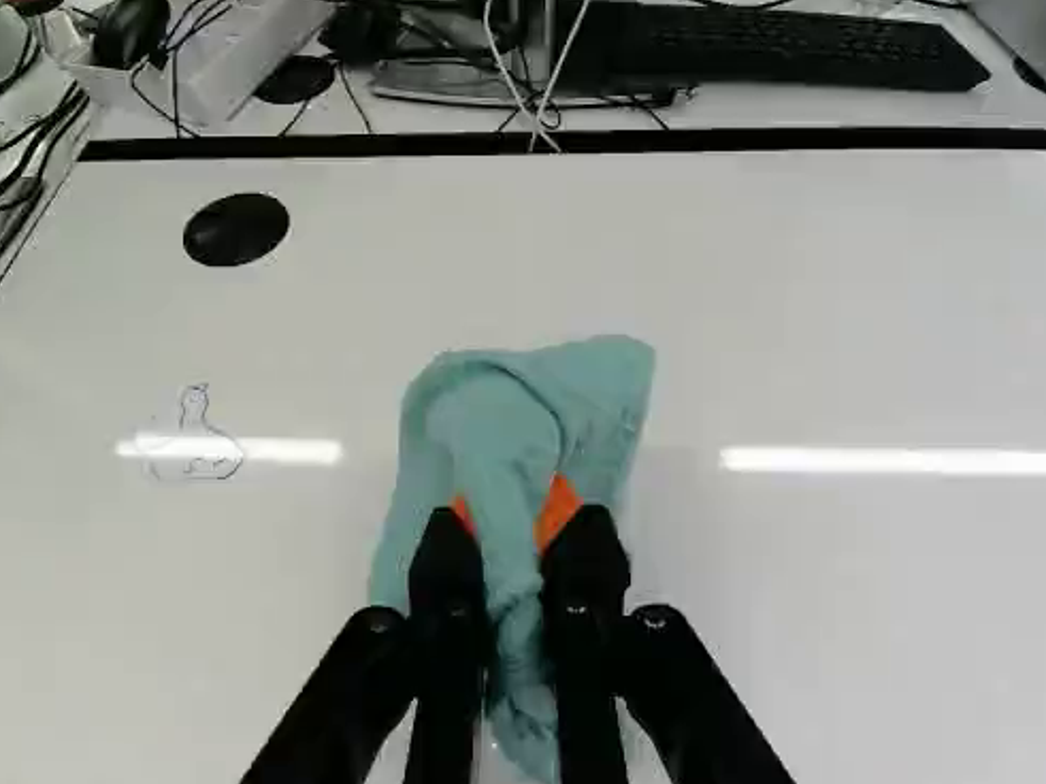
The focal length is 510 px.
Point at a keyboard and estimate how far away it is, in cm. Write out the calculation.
Position in the image: (633, 45)
Endpoints: (574, 45), (959, 45)
Size in pixels = 959 - 574 = 385 px
Real size ≈ 40.9 cm
Depth = focal length × real size / size in pixels = 510 × 40.9 / 385 = 54.2 cm
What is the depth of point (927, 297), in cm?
39.4
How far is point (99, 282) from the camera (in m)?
0.415
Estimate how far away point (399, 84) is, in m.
0.516
